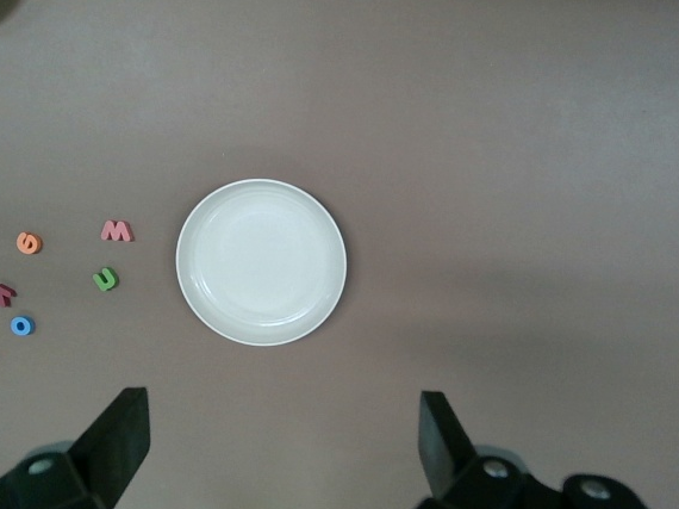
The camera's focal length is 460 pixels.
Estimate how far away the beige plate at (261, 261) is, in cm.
53.8
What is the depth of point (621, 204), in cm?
53.2
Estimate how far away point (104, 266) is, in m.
0.57
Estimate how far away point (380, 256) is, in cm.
55.3
